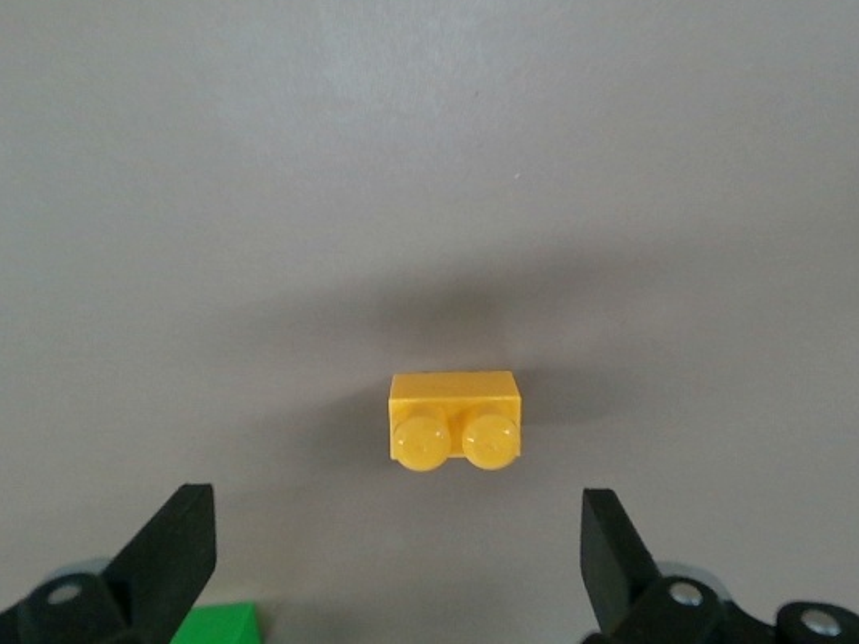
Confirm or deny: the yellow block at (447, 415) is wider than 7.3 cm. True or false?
false
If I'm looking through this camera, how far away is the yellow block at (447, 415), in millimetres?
293
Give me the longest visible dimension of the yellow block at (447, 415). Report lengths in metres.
0.060
